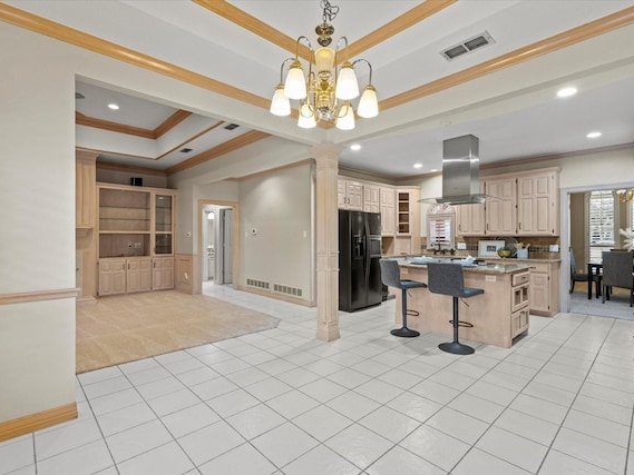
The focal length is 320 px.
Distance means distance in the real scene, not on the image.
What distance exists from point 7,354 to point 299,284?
4501 millimetres

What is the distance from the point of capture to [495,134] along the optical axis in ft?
15.0

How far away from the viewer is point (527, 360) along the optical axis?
3.39m

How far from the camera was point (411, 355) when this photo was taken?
3553 millimetres

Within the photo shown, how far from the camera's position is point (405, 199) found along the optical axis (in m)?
7.41

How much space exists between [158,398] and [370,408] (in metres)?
1.70

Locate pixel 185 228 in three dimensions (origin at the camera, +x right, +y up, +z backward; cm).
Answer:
(-311, 21, -761)

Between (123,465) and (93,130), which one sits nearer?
(123,465)

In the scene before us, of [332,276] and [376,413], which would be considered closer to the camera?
[376,413]

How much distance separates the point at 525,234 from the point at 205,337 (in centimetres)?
563

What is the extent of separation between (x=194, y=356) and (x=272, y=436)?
1.79 metres

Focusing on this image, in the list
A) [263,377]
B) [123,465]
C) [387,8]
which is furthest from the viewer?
[263,377]

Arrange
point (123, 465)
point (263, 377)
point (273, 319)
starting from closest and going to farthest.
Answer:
1. point (123, 465)
2. point (263, 377)
3. point (273, 319)

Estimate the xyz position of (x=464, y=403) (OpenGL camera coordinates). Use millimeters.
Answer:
(1148, -1297, -2522)

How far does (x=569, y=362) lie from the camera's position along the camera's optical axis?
132 inches

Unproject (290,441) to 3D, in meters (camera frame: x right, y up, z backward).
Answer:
(-0.17, -1.30, -2.06)

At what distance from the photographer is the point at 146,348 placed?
3742 mm

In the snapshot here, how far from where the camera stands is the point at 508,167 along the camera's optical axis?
249 inches

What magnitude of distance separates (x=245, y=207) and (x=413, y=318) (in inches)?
188

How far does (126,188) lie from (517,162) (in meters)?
8.07

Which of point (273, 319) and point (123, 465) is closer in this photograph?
point (123, 465)

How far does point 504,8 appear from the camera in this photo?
210cm

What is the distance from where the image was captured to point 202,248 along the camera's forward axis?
760 cm
